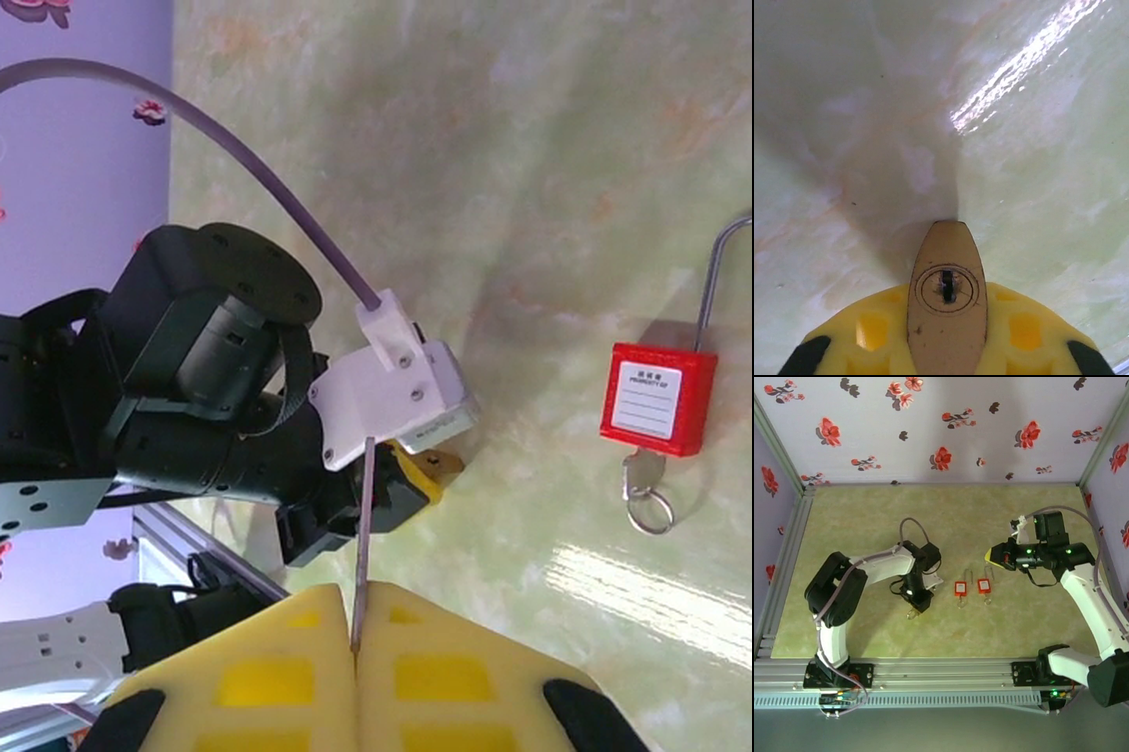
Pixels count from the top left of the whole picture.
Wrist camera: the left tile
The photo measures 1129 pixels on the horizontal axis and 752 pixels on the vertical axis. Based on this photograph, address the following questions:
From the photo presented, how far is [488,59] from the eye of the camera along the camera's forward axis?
35.8 centimetres

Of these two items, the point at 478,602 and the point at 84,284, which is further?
the point at 84,284

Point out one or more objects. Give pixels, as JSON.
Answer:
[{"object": "key", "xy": [365, 525]}]

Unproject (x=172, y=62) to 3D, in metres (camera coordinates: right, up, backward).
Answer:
(-0.234, 0.362, -0.687)

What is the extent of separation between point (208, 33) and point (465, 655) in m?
0.698

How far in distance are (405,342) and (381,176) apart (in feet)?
0.623

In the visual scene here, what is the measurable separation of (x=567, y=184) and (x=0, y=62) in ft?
2.206

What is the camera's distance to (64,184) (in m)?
0.719

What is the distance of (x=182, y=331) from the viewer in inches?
8.15

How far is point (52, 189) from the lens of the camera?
27.99 inches

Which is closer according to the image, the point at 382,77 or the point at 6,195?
the point at 382,77

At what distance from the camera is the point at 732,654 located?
271 millimetres

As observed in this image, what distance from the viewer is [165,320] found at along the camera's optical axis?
20.0 centimetres

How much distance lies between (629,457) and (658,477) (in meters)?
0.018

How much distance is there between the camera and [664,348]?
27.2 cm

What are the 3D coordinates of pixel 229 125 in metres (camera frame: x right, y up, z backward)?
(-0.145, 0.248, -0.592)

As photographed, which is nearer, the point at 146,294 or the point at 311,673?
the point at 311,673

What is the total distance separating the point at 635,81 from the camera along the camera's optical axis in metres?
0.295
